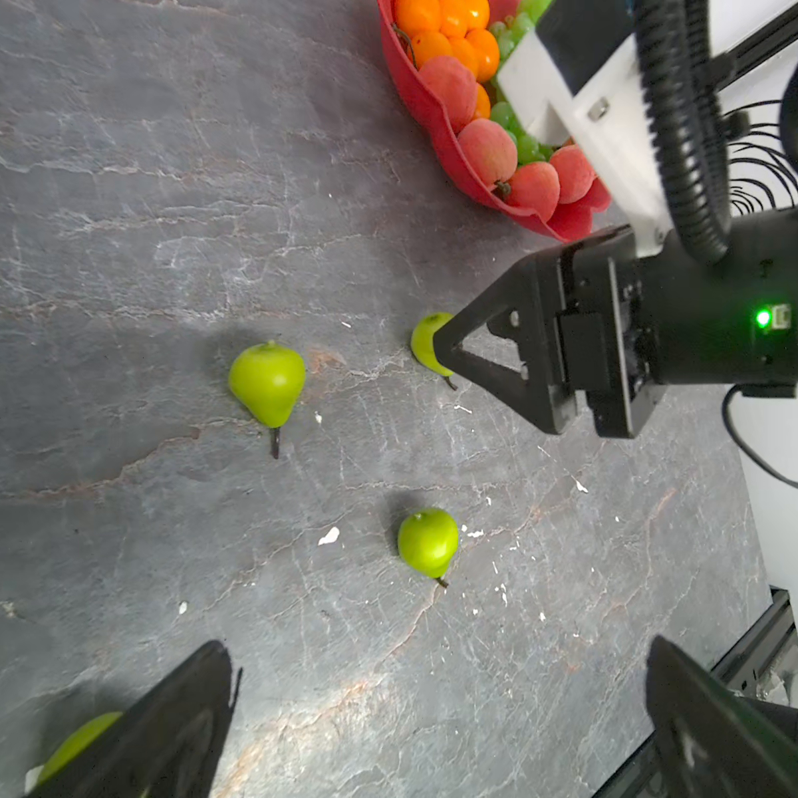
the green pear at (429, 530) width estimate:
3.0 centimeters
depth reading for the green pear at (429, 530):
22.4 centimeters
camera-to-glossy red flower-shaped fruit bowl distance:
26.5 centimeters
